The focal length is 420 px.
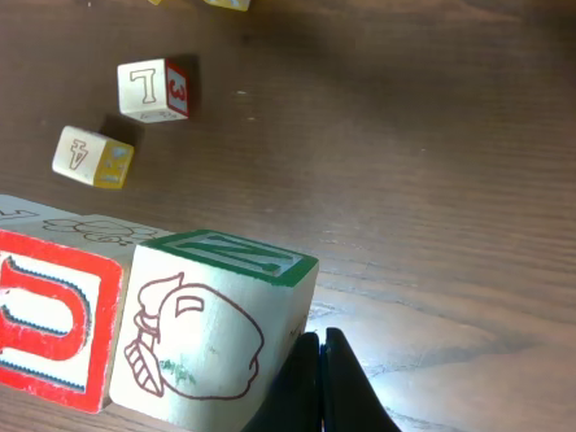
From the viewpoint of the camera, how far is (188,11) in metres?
0.271

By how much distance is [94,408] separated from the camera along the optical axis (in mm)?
78

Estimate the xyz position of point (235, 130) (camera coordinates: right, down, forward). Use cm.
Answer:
(-3.2, -5.3, 26.5)

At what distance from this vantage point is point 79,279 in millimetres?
76

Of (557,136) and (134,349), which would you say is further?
(557,136)

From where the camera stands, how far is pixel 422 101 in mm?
238

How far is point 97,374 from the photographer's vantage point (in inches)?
3.02

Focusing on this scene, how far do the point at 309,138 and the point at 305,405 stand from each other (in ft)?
0.672

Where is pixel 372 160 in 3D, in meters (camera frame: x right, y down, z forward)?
(0.050, -0.033, 0.245)

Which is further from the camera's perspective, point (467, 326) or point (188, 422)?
point (467, 326)

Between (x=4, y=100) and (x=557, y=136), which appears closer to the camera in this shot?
(x=557, y=136)

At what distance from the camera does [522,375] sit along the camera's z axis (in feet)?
0.748

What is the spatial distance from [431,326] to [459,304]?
0.021 metres

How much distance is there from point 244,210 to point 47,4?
20.1 cm

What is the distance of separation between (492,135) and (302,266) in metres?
0.188

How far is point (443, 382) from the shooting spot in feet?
0.781

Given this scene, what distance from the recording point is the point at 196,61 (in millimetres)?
270

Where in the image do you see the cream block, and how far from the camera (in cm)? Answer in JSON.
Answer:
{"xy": [204, 337], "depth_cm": 7.1}
